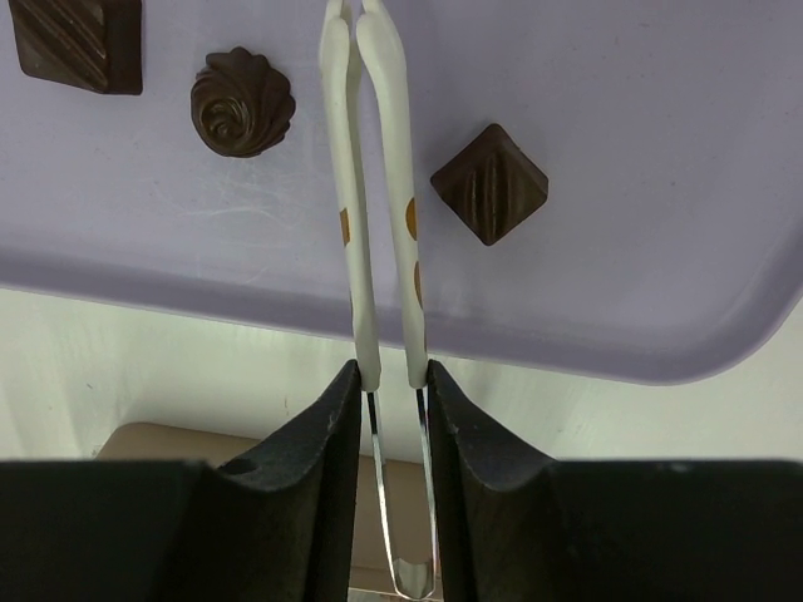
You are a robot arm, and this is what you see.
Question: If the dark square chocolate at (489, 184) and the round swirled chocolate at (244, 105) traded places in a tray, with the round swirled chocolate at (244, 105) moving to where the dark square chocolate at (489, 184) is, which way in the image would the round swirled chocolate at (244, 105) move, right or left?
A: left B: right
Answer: B: right

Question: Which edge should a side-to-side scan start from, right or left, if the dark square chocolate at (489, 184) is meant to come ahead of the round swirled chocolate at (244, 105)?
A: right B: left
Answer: A: right

